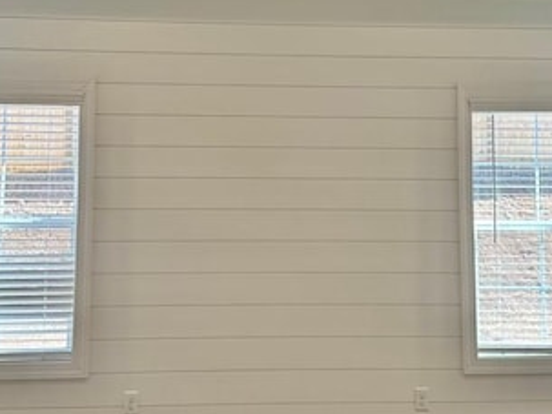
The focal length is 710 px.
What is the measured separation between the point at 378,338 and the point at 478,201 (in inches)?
38.4

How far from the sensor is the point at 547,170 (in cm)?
415

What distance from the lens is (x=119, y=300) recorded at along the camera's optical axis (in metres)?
3.98

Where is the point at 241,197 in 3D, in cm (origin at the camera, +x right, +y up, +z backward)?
(-20, 6, -404)

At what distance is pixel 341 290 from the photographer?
4086mm

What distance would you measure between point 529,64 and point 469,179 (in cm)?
78

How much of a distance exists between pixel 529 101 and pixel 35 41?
2.86 m

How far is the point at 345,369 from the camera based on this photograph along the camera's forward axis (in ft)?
13.4

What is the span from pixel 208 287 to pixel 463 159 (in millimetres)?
1633

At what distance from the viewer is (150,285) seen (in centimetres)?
399

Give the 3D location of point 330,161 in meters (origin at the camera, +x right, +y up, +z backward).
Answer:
(0.31, 0.27, -4.08)

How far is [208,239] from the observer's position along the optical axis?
158 inches

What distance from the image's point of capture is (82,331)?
3935mm

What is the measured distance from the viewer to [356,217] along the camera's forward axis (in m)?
4.10

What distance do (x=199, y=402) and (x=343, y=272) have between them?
3.52ft

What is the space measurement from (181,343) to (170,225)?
0.66 meters

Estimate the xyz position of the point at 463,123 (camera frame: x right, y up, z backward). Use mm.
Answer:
(1091, 492, -4100)

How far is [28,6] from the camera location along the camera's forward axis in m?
3.92
